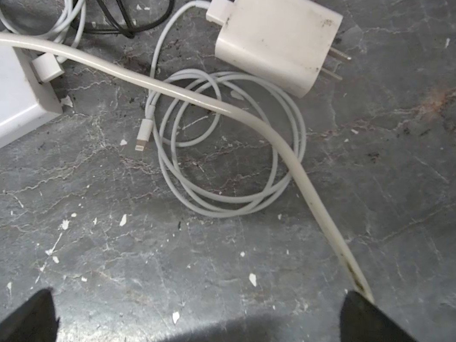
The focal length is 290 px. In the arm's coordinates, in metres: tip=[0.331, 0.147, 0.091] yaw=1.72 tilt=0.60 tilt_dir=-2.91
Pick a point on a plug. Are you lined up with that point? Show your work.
Plug: pixel (279, 32)
Where the gripper would land if lowered vertically: (204, 244)
Offset right in the picture: about 0.042 m
Offset up in the picture: about 0.112 m
Picture right, in the arm's axes = (cos(yaw), sin(yaw)) = (cos(1.72), sin(1.72)) = (-0.149, 0.989)
Picture up, in the arm's axes = (-sin(yaw), cos(yaw)) = (-0.989, -0.149)
Move = offset right * picture right + offset up * picture up = 0.042 * (-0.149, 0.989) + 0.112 * (-0.989, -0.149) = (-0.117, 0.025) m
Target = tip + move = (0.331, 0.147) + (-0.117, 0.025) = (0.214, 0.172) m
Distance to move = sqrt((-0.117)^2 + 0.025^2) = 0.120 m
Lined up (within 0.02 m)? 0.120 >= 0.02, so no
